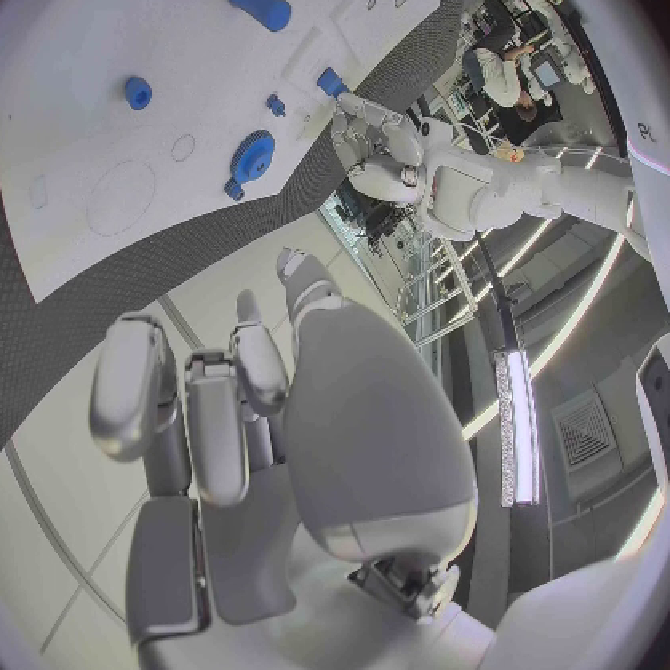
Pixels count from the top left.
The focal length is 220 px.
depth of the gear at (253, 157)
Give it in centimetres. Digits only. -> 19.7
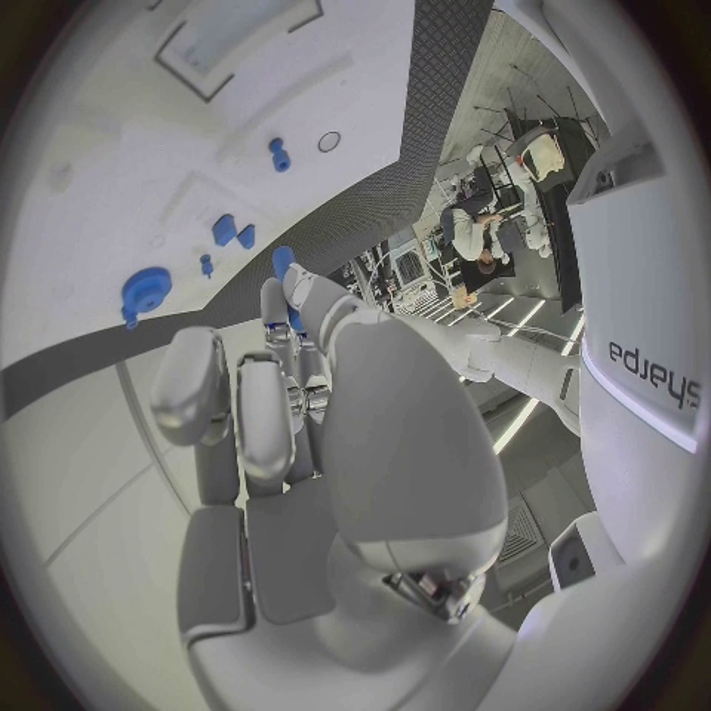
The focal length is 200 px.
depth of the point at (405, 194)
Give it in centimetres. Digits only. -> 32.9
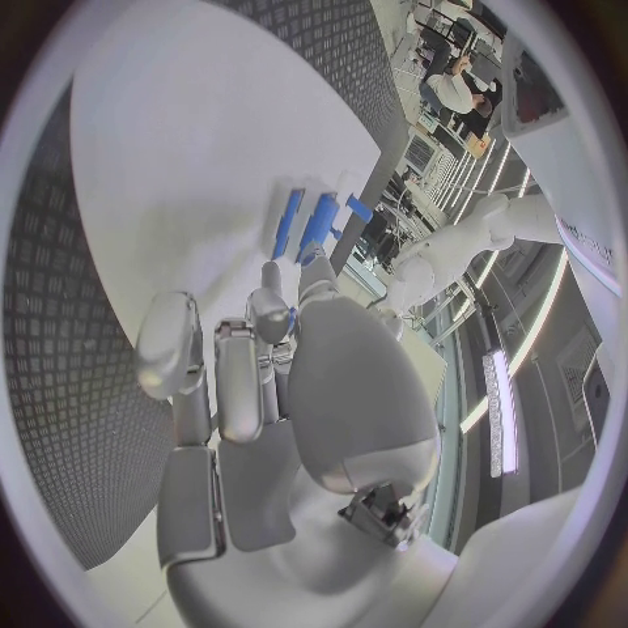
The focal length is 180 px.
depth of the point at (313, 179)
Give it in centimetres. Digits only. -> 15.0
